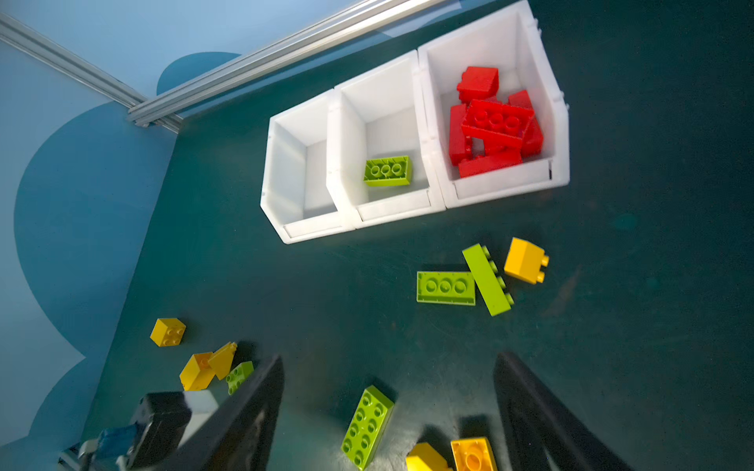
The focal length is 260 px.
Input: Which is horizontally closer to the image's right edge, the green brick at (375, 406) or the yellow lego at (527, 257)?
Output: The yellow lego
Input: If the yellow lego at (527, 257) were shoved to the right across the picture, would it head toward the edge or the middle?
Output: The edge
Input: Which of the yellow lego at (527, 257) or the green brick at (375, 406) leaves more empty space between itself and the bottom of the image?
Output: The yellow lego
